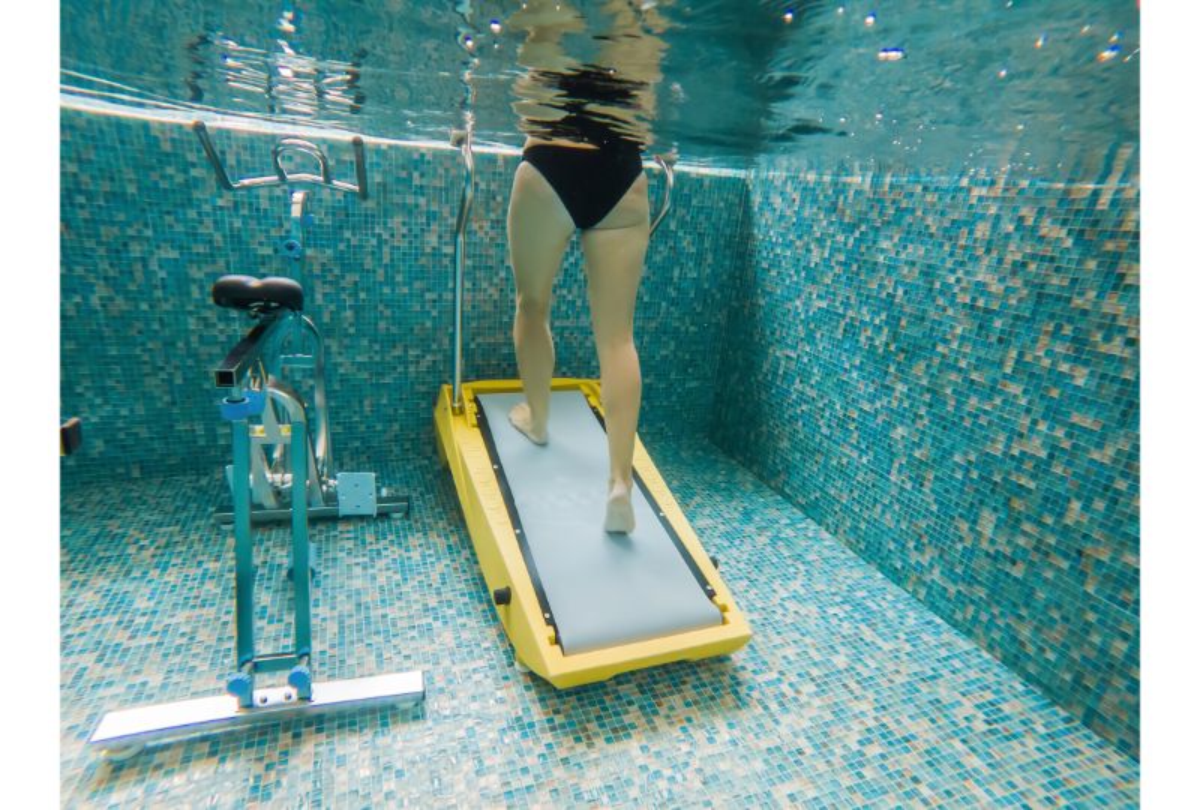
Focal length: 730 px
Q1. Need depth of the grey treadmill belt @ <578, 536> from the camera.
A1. roughly 7.2 feet

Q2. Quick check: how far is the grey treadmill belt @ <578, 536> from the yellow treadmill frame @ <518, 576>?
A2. roughly 0.9 feet

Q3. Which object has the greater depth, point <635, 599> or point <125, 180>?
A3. point <125, 180>

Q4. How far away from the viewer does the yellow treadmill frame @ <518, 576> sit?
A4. roughly 6.5 feet

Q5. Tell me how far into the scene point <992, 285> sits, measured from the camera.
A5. roughly 6.7 feet

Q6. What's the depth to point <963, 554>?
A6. roughly 7.2 feet

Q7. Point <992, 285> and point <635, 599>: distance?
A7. roughly 4.4 feet

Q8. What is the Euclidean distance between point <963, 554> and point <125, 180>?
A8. roughly 9.7 feet

